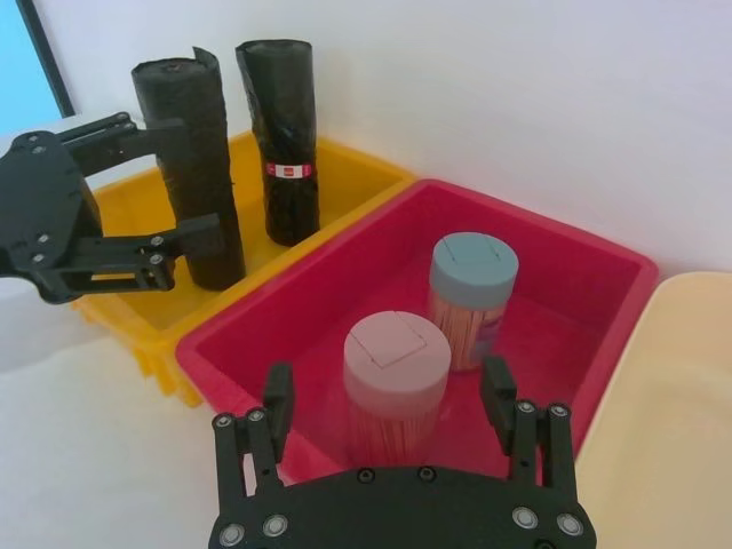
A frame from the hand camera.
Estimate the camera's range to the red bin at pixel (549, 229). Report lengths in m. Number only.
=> 0.311
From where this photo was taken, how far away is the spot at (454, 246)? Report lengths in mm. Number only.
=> 268
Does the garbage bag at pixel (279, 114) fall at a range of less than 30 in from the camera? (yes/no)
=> Yes
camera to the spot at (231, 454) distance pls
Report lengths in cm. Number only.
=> 13.1
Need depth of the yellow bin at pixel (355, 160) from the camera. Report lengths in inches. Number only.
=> 15.4
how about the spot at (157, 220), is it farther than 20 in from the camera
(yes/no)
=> No
